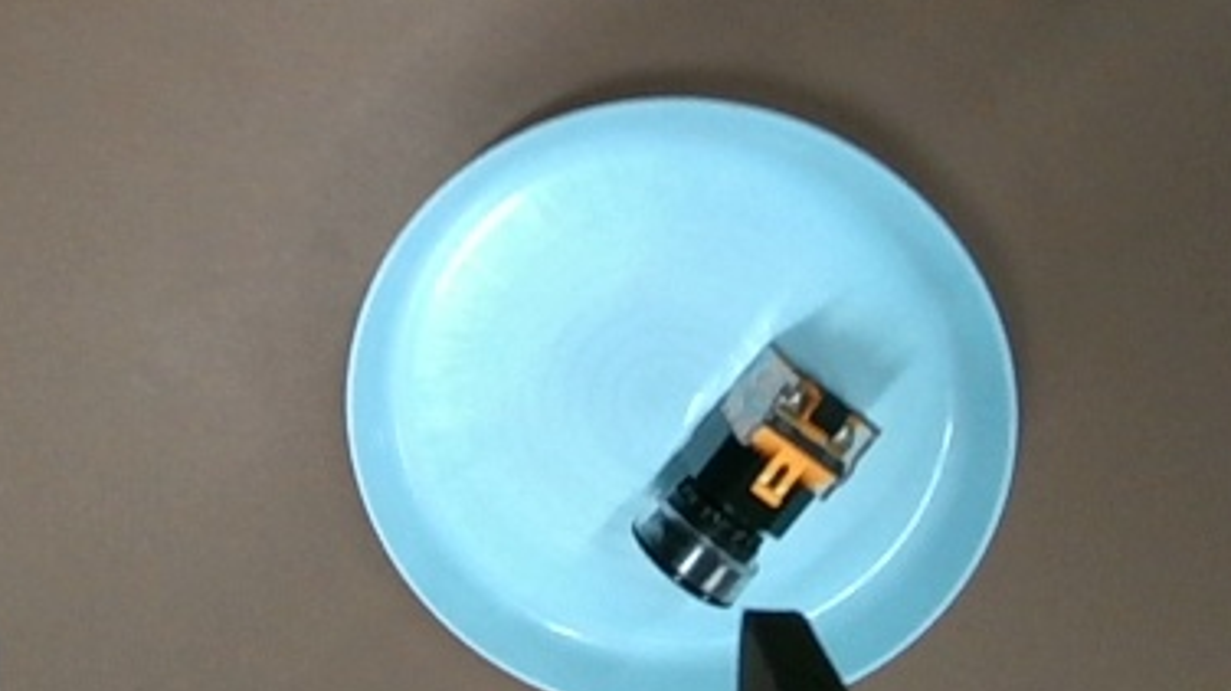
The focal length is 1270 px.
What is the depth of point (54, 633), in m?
0.425
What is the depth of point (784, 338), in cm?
35.6
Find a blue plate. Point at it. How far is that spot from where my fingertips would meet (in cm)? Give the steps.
Where the fingertips would meet: pixel (366, 681), depth ≈ 16.4 cm
Blue plate: pixel (584, 286), depth ≈ 36.2 cm
Forward = object depth - fingertip depth = 36.2 - 16.4 = 19.8 cm
Right of the fingertips ≈ 5.0 cm
Down from the fingertips ≈ -3.8 cm
Straight-line distance = sqrt(forward^2 + right^2 + down^2) = sqrt(19.8^2 + 5.0^2 + (-3.8)^2) = 20.8 cm
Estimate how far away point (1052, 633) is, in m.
0.367
